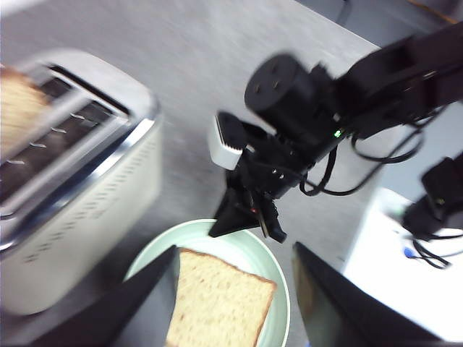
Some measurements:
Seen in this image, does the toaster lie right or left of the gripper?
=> Left.
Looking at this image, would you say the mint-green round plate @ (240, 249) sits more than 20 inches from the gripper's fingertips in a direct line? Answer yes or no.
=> No.
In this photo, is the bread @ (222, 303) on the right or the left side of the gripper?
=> Left.
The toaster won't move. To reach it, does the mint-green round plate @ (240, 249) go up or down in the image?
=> Up.
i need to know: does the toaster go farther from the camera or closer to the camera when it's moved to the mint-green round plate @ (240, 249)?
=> Farther.
